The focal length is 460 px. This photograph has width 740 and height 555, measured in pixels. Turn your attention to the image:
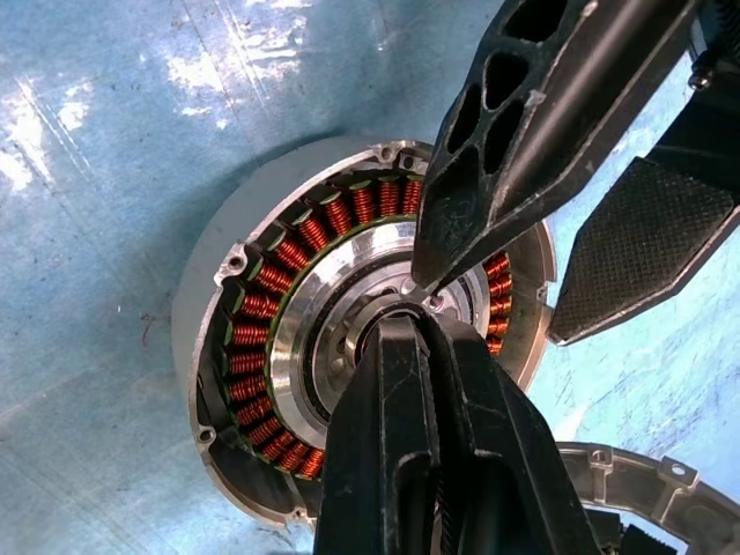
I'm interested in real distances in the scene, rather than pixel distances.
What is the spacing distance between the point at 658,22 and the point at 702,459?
383 millimetres

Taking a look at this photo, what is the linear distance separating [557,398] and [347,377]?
0.447 ft

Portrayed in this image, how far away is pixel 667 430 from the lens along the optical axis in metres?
0.284

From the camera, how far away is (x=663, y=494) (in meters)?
0.097

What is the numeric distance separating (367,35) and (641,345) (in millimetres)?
205

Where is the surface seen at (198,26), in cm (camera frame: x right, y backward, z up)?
(-3.4, -9.1, 5.1)

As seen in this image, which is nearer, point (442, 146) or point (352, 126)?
point (442, 146)

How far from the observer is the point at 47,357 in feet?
0.319

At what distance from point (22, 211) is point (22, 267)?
11 millimetres

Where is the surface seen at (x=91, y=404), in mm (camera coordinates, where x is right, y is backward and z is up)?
(-64, -105, -29)

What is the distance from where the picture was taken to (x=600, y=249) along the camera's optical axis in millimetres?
116

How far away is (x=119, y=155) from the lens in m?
0.092

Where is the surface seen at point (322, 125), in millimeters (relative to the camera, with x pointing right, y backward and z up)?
(-10, -110, 37)

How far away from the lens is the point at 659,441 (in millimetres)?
283

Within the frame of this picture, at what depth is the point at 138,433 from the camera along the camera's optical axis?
0.113 metres

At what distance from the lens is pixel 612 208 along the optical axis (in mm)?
116

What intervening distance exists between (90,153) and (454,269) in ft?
0.245

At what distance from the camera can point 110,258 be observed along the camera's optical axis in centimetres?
9.7

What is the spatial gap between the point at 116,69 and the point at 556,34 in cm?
7.8
